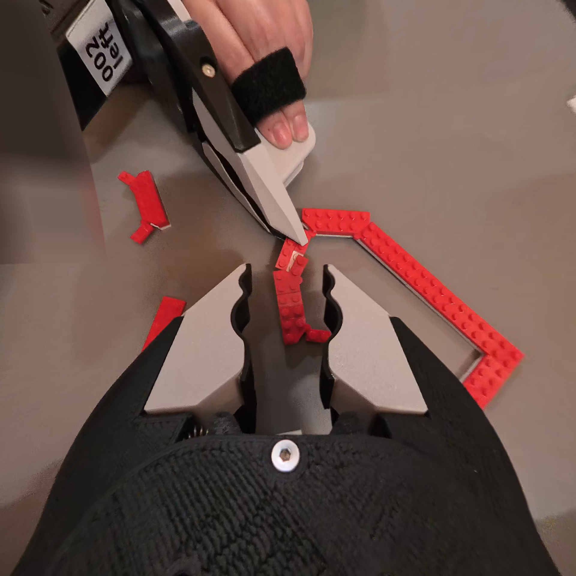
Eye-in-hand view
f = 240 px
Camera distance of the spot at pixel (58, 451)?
It's about 14.7 centimetres away.
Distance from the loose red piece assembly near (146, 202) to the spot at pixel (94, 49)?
Best guess: 8.3 centimetres.
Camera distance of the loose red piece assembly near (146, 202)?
18.1 centimetres or so.
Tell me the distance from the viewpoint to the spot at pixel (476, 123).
Close to 20.6 centimetres.
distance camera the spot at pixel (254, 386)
Estimated at 15.5 centimetres.
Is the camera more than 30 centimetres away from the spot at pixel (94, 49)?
No
